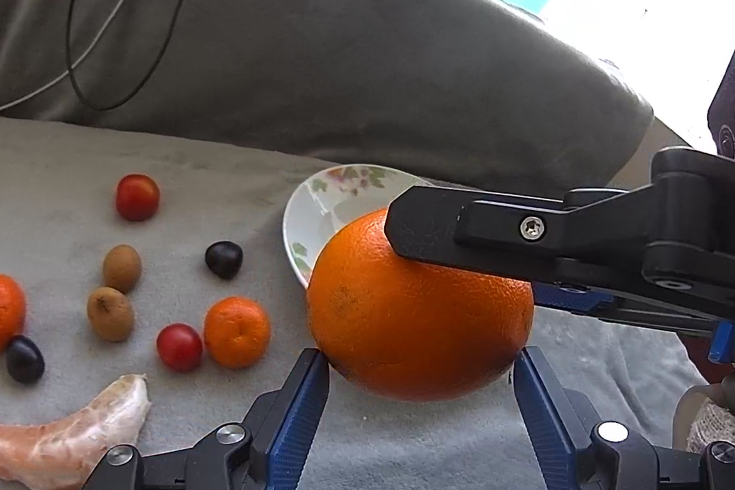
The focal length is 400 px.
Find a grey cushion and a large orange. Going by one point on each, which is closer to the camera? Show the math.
Grey cushion: pixel (312, 43), depth ≈ 29.1 cm
Large orange: pixel (409, 331), depth ≈ 10.0 cm
Comparison: 10.0 < 29.1
Closer: large orange
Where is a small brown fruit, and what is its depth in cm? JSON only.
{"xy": [110, 313], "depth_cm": 15.4}
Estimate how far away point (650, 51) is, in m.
1.29
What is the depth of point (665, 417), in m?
0.31
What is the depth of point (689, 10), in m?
1.13
